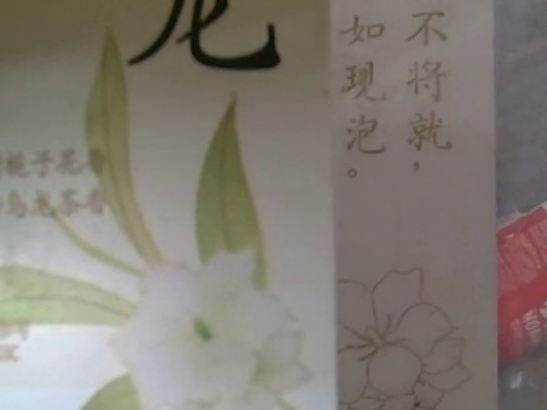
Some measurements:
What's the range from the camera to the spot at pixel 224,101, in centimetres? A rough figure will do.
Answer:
6 cm
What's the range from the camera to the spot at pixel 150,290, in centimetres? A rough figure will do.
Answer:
5 cm
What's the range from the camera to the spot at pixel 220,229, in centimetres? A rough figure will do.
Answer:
5 cm
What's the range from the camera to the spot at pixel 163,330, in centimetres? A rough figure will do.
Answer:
5 cm
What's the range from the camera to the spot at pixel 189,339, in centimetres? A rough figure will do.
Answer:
5 cm
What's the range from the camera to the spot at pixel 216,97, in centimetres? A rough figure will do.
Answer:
6 cm
